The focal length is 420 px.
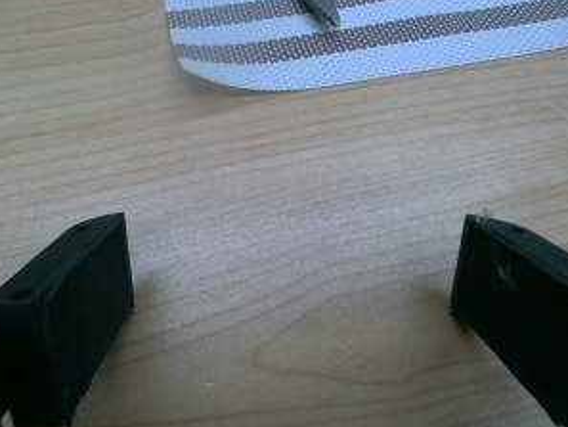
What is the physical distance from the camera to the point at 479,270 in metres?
0.085

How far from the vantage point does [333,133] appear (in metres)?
0.130

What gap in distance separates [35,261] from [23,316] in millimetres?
14

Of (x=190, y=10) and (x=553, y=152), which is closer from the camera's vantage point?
(x=553, y=152)

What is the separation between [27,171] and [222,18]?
8.6cm

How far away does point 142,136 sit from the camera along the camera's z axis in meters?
0.124

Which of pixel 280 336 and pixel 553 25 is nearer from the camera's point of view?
pixel 280 336

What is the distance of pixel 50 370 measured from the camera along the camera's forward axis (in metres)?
0.061

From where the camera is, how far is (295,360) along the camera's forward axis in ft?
0.318

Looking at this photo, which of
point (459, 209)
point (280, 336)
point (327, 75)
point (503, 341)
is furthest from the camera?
point (327, 75)

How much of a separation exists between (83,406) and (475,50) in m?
0.162

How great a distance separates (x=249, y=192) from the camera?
118mm

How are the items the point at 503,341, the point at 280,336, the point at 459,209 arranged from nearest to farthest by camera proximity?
the point at 503,341 → the point at 280,336 → the point at 459,209

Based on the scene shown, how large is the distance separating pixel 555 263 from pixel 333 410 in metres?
0.053

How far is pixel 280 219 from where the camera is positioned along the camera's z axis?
0.114 metres

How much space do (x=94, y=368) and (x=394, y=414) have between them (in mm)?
64

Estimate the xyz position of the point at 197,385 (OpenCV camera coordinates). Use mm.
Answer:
(-20, 39, 93)

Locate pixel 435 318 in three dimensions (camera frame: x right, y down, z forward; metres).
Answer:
(0.037, 0.026, 0.104)

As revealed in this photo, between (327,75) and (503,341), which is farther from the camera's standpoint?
(327,75)

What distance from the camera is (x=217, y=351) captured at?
9.7 centimetres

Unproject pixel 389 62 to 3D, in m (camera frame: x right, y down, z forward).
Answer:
(0.036, -0.052, 0.145)

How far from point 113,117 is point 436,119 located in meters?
0.102

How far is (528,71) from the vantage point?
0.148m
